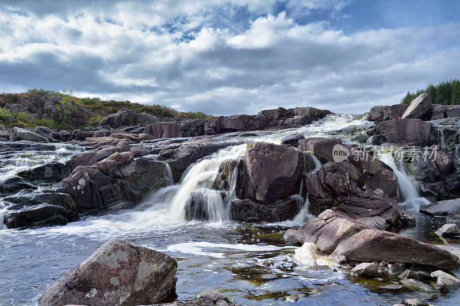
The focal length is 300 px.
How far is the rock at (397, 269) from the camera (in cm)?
599.6
